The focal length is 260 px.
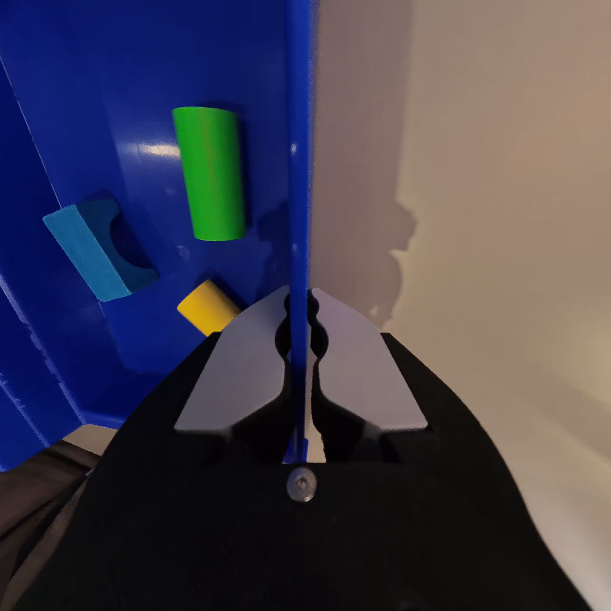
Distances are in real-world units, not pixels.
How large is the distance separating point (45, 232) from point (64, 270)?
0.090ft

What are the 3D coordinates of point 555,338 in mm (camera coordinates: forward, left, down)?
(168, -164, 22)

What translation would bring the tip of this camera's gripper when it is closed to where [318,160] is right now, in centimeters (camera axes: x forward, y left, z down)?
(0.2, -0.9, -7.6)

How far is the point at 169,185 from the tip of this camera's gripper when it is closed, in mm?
110

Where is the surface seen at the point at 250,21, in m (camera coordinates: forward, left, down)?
(0.120, 0.026, -0.133)

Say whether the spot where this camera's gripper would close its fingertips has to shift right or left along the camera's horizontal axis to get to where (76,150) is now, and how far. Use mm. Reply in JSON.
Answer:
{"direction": "left", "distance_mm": 143}

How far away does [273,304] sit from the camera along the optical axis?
0.112 m

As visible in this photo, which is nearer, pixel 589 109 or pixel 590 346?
pixel 589 109

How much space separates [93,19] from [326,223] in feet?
0.510

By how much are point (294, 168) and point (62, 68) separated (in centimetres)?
17.6

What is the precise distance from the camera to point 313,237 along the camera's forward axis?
16.8cm

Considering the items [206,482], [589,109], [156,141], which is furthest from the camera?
[156,141]

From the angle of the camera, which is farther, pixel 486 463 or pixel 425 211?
pixel 425 211

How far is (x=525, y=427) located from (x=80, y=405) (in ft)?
1.191

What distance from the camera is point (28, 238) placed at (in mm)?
167

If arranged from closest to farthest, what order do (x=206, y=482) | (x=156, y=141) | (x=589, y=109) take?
(x=206, y=482)
(x=589, y=109)
(x=156, y=141)

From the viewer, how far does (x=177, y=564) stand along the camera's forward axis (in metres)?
0.041

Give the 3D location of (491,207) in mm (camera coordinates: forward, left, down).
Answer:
(142, -103, -54)

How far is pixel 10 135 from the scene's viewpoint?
0.505ft

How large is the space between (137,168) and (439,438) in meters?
0.206

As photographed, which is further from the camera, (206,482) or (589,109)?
(589,109)

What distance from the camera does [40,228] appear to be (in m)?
0.172

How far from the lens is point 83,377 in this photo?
212 millimetres

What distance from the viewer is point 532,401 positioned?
194 millimetres

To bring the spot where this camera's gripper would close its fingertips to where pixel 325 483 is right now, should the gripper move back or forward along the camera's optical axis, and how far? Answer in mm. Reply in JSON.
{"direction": "back", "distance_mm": 95}

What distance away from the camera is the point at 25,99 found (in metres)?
0.153

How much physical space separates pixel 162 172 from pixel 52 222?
0.071 metres
